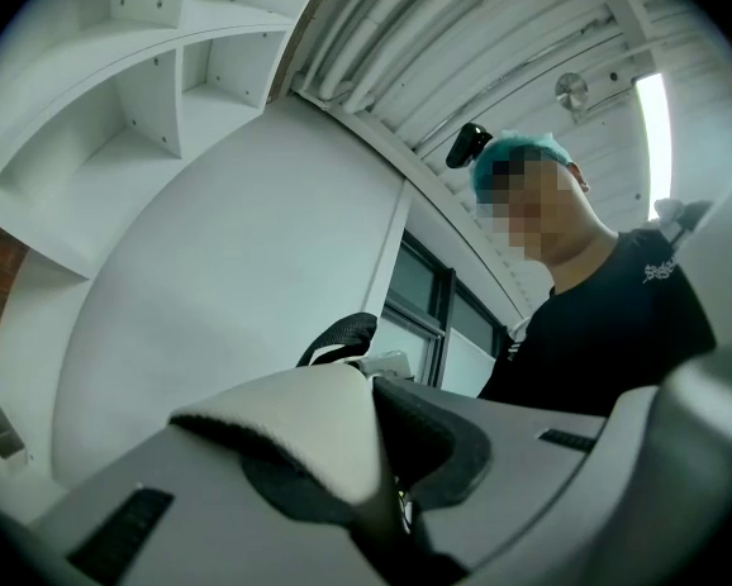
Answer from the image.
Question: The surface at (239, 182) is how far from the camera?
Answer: About 64.9 centimetres from the camera.

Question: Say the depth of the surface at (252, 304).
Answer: 62.1 centimetres or so.

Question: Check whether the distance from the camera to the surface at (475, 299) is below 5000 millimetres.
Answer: yep

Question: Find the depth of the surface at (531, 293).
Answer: Somewhere near 227.9 centimetres.

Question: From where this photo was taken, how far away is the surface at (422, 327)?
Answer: 151.0 centimetres.

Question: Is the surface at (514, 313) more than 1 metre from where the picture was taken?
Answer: yep

